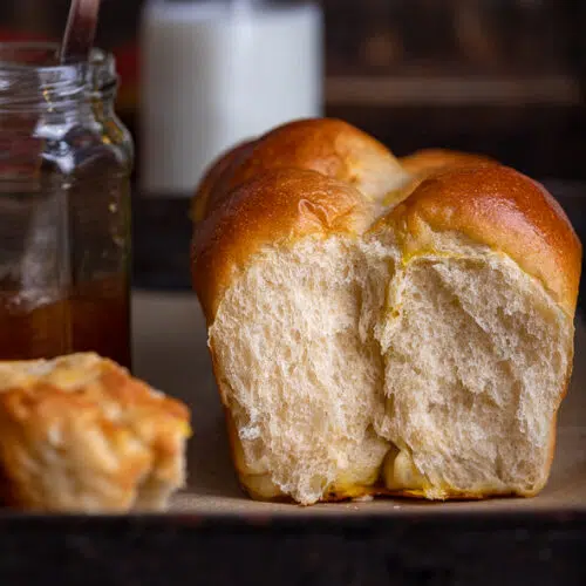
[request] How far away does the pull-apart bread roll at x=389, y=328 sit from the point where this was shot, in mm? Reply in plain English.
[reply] The camera is separated from the pull-apart bread roll at x=389, y=328 by 524 mm.
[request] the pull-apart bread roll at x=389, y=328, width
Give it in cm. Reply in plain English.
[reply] From the image, the width of the pull-apart bread roll at x=389, y=328 is estimated at 11.3 cm.
